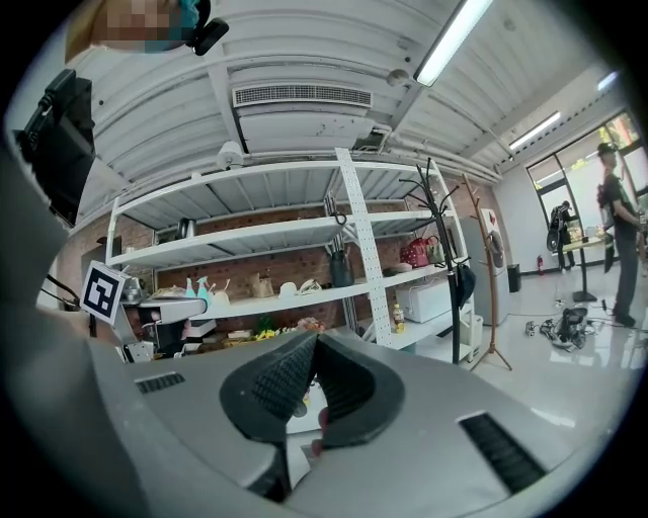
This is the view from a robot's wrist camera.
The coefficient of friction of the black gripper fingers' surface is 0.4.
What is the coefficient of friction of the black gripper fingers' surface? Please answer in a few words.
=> A coefficient of 0.4.
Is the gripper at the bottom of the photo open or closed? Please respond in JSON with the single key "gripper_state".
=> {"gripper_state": "open"}
Figure out whether the shelves near (265, 305) or the spot at pixel (277, 184) is nearer the camera.
=> The shelves near (265, 305)
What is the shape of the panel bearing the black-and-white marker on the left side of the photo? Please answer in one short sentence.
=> The panel bearing the marker is square.
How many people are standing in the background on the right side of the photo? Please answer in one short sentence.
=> There are two people standing in the background on the right.
